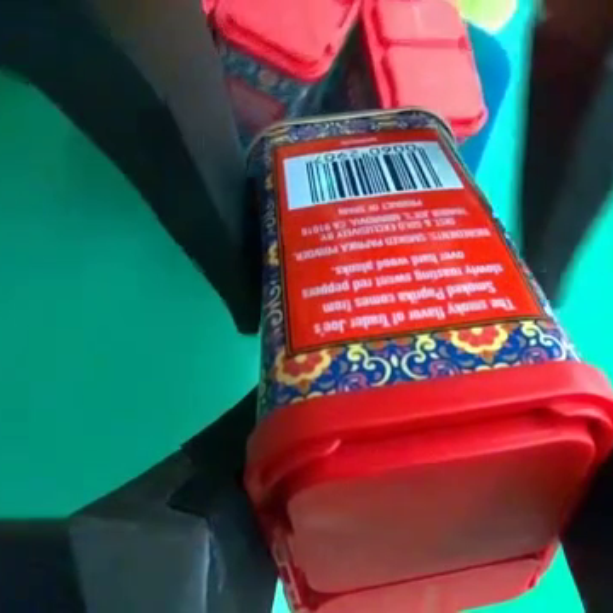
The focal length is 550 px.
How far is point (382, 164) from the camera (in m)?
0.099
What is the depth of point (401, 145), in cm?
10.3
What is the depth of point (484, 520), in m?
0.076
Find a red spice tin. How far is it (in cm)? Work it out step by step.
Position in the image: (433, 440)
Edges: (263, 360), (579, 360)
Size in the image = 579 - 263 = 316 px
True size: about 4.0 cm
Distance from the camera = focal length * true size / size in the image = 550 * 4.0 / 316 = 7.0 cm
